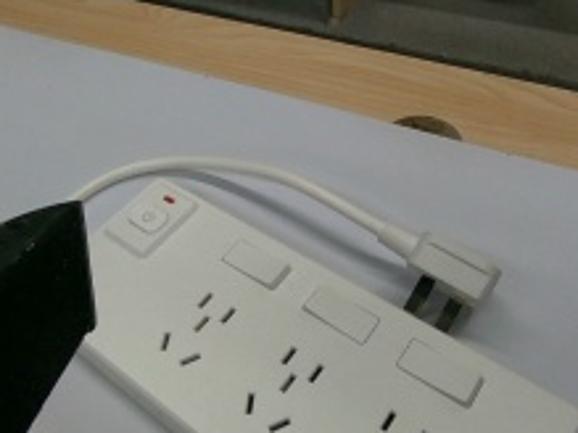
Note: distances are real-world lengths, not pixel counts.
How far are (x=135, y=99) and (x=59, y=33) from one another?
15.4 centimetres

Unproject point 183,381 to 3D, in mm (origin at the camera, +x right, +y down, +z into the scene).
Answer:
(-40, 62, 222)

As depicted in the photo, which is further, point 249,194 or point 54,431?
point 249,194

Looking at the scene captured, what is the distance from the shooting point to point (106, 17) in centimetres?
48.7

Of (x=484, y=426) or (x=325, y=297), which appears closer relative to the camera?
(x=484, y=426)

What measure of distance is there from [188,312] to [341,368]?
2.63 inches

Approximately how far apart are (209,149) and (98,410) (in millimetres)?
158

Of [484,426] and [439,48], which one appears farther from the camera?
[439,48]

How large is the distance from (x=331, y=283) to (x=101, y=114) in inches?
8.18

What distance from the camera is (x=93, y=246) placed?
10.49 inches

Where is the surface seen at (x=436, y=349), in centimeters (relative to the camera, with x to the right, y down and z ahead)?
(5.7, 5.1, 22.3)

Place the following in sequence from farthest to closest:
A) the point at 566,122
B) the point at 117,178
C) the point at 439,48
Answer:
1. the point at 439,48
2. the point at 566,122
3. the point at 117,178

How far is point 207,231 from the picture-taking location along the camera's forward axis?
10.54 inches

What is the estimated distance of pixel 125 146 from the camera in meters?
0.35

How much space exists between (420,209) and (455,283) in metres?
0.07

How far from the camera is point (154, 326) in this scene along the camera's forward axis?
238 millimetres

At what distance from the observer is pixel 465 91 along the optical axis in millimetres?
394

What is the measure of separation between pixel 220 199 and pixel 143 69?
0.14 metres

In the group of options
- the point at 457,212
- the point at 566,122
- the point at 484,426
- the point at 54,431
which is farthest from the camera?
the point at 566,122

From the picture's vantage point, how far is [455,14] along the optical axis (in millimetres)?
1576

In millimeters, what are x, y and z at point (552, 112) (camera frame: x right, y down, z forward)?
(175, -69, 373)

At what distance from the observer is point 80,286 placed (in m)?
0.09

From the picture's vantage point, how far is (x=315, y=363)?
22.2 centimetres
